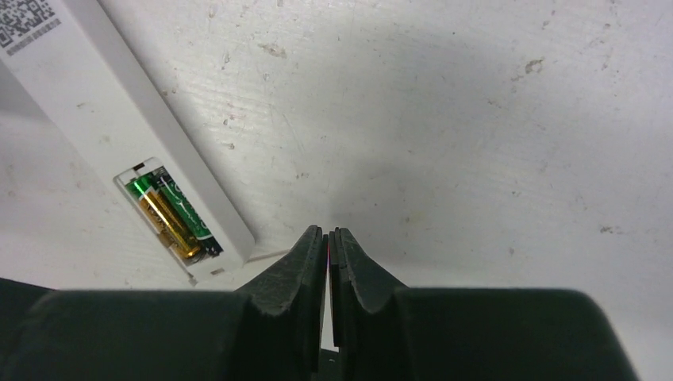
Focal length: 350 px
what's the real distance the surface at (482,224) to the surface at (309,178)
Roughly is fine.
9 centimetres
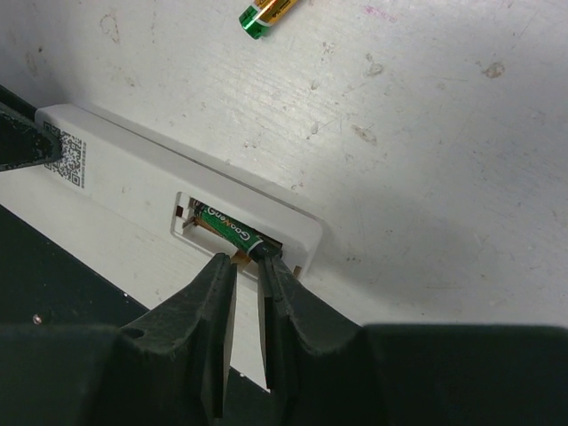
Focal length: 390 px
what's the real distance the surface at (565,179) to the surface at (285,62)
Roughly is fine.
10 centimetres
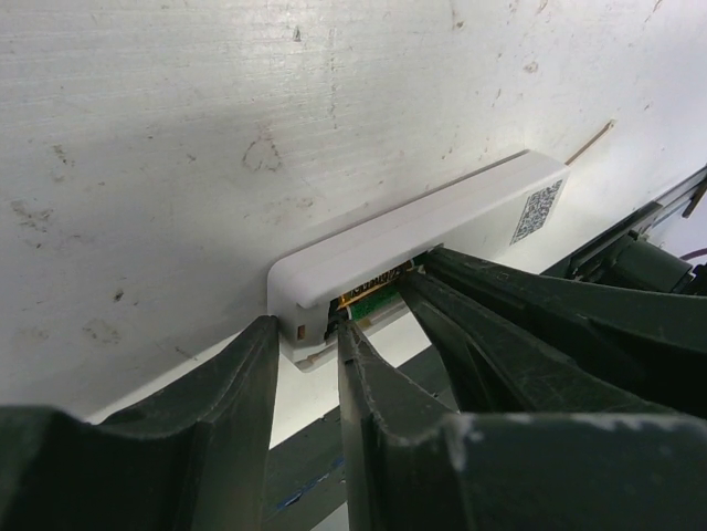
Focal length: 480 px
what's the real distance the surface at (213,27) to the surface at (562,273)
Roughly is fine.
38 centimetres
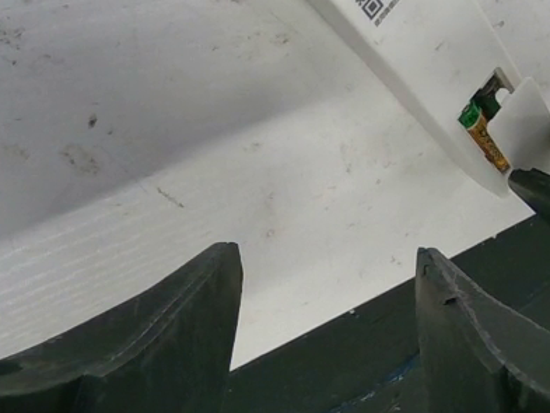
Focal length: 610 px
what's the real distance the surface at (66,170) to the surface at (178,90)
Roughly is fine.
4 centimetres
